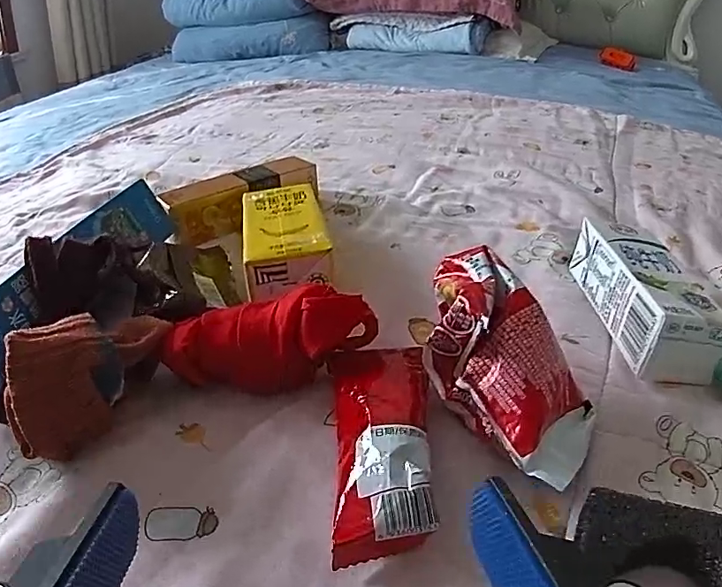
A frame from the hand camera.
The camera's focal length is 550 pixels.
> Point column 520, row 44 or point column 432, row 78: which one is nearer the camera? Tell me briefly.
Should be point column 432, row 78.
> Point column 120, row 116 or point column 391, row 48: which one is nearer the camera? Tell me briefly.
Should be point column 120, row 116.
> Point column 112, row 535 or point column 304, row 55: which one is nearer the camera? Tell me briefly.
Should be point column 112, row 535.
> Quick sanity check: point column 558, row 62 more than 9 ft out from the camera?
no
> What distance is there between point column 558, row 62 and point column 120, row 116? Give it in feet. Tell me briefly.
~3.7 ft
